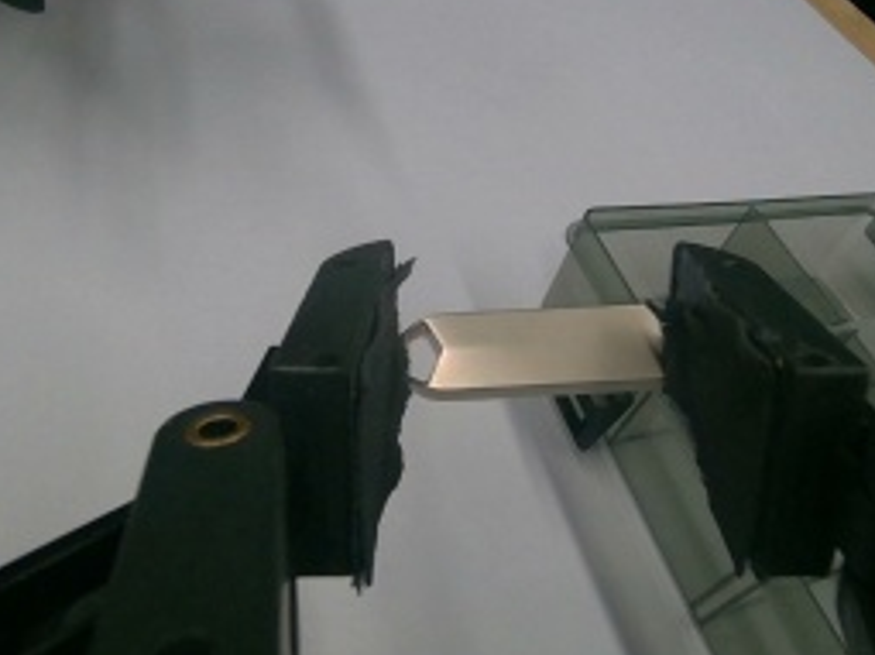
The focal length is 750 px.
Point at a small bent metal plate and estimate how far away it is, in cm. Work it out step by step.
Pixel: (554, 351)
Endpoints: (532, 310), (536, 395)
Size in the image = sqrt((536 - 532)**2 + (395 - 310)**2) = 85 px
Physical size ~ 1.1 cm
Depth = focal length * physical size / size in the image = 750 * 1.1 / 85 = 9.7 cm
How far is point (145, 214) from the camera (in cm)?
22.1
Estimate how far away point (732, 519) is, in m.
0.077
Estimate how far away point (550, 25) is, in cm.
37.2
